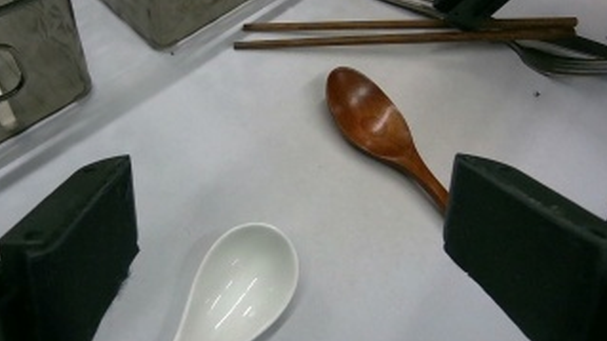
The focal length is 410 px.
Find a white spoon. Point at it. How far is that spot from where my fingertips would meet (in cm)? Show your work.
Where the fingertips would meet: pixel (293, 176), depth ≈ 11.4 cm
White spoon: pixel (236, 296), depth ≈ 18.4 cm
Ahead = object depth − fingertip depth = 18.4 − 11.4 = 7.0 cm
Right of the fingertips ≈ -1.9 cm
Down from the fingertips ≈ 5.8 cm
Straight-line distance = √(ahead² + right² + down²) = √(7.0² + (-1.9)² + 5.8²) = 9.3 cm
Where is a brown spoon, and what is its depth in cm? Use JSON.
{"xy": [379, 128], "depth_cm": 23.6}
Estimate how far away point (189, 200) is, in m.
0.215
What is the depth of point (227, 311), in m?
0.180
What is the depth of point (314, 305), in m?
0.198
